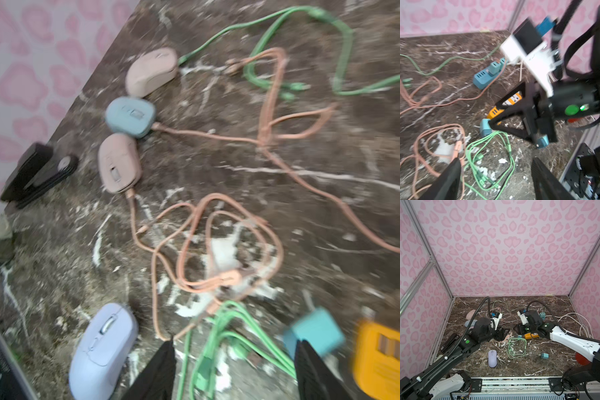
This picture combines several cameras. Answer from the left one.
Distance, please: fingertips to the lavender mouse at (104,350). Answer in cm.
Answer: 24.2 centimeters from the fingertips.
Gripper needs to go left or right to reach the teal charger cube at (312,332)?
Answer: Right, judging by the image.
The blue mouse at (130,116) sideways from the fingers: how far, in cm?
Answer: Should be 17.3 centimeters left.
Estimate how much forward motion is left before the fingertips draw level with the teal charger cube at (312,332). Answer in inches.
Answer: 2.3 inches from the fingertips.
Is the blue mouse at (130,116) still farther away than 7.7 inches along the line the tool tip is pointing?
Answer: Yes
